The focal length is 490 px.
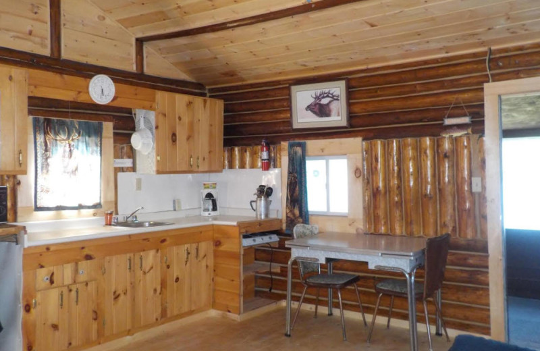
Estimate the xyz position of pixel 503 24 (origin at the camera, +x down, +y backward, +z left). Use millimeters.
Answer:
(-1174, -3842, -1820)

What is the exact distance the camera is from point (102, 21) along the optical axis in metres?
4.72

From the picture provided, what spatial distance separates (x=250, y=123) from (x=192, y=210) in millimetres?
1216

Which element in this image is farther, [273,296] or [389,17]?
[273,296]

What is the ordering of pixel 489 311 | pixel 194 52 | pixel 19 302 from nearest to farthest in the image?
pixel 19 302
pixel 489 311
pixel 194 52

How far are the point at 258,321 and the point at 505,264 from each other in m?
2.35

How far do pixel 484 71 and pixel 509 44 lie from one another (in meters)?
0.28

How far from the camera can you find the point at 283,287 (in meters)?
5.48

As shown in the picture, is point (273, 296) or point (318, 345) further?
point (273, 296)

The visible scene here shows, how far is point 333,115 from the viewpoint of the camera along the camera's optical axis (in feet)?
16.6

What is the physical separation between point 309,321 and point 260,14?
294cm

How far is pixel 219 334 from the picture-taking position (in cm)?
453

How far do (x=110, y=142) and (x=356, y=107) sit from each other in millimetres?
2447

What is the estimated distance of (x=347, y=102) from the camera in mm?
4965

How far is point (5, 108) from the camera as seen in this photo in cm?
371

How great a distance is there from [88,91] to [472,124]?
11.0ft

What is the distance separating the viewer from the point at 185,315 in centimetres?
484

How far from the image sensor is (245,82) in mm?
5691

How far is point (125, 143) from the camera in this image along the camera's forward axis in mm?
4977

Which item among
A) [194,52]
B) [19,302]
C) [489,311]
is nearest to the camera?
[19,302]

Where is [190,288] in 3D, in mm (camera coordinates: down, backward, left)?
(1116, -4871, 783)

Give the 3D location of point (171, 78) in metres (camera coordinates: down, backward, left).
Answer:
(-1.07, -5.47, 1.10)

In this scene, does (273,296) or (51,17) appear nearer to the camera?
(51,17)
